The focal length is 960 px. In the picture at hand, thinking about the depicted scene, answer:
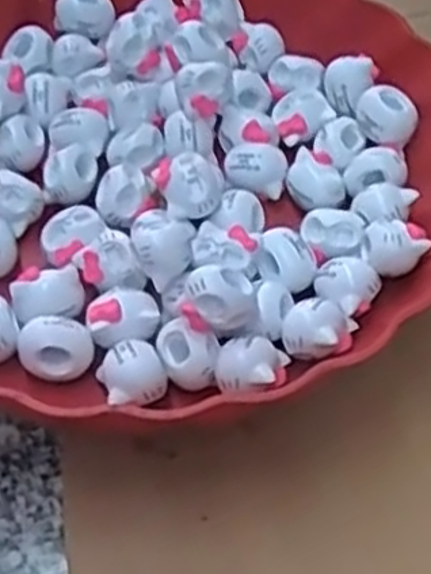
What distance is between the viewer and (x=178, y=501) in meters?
0.320

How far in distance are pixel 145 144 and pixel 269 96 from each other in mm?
66

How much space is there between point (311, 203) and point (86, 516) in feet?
0.489

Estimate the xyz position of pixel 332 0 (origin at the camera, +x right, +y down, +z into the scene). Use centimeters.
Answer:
(5.2, -12.6, 42.2)

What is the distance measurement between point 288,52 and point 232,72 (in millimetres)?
33

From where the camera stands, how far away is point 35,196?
0.385 meters

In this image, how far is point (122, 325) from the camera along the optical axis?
335mm

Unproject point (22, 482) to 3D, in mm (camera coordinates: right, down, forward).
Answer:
(-65, 66, 326)

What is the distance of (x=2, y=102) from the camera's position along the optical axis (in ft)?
1.302

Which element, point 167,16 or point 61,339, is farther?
point 167,16

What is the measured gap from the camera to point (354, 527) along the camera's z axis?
1.010 feet

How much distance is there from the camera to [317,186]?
0.385 meters

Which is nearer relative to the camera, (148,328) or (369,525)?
(369,525)

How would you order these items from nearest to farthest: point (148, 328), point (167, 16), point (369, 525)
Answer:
1. point (369, 525)
2. point (148, 328)
3. point (167, 16)

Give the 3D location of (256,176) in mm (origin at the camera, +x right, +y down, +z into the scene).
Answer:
(17, -45, 391)

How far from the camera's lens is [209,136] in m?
0.410

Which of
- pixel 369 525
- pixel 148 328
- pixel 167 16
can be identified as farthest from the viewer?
pixel 167 16

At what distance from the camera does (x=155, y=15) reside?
1.441 ft

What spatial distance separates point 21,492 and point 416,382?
140 millimetres

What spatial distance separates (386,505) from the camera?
31.1cm

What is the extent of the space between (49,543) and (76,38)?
0.228 meters

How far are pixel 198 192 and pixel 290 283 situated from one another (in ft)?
0.159
